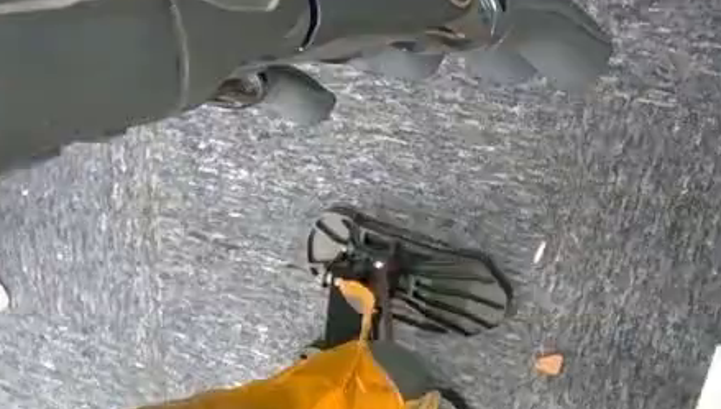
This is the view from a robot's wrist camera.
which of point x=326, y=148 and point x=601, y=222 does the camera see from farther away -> point x=326, y=148
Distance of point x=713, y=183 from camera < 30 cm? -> nope
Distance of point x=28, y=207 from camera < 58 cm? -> nope
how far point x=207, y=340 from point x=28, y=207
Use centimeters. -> 32.5
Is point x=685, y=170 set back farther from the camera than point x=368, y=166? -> nope
